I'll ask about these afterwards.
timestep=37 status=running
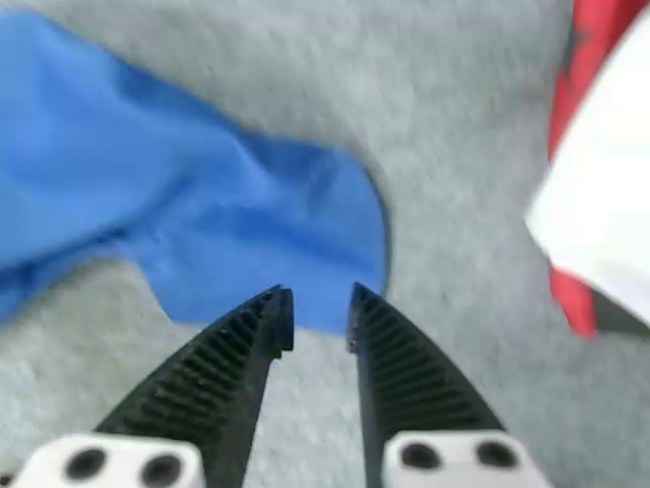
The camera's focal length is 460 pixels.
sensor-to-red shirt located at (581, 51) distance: 0.17 m
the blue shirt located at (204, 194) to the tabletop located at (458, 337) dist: 0.14 m
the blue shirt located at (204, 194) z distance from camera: 0.21 m
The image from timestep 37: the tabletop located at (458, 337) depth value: 0.23 m
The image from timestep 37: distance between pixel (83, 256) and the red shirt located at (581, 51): 0.23 m
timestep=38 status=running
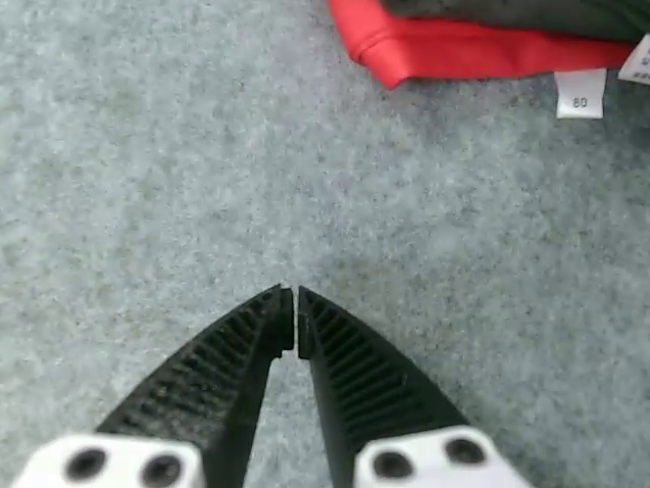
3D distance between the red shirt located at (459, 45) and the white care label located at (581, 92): 0.04 m
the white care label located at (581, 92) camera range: 0.14 m
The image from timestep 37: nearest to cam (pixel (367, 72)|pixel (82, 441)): Pixel (82, 441)
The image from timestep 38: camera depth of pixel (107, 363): 0.14 m
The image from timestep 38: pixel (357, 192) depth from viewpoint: 0.14 m
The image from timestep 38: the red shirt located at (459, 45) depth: 0.13 m
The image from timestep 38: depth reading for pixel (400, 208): 0.14 m
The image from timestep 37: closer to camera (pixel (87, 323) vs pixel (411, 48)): Pixel (411, 48)
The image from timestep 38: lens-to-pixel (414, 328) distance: 0.13 m
